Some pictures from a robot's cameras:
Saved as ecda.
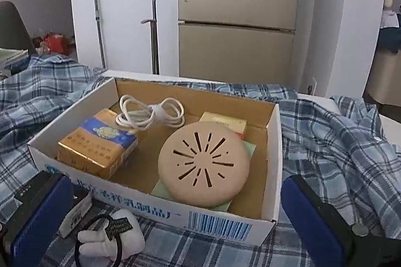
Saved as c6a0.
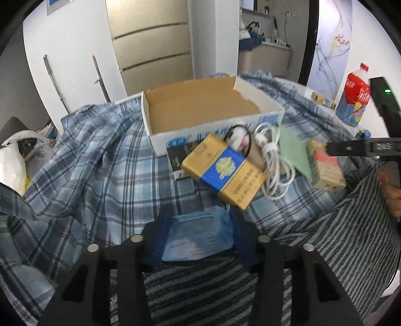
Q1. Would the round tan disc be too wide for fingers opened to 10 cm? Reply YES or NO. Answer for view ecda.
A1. NO

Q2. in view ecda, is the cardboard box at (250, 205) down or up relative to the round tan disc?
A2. down

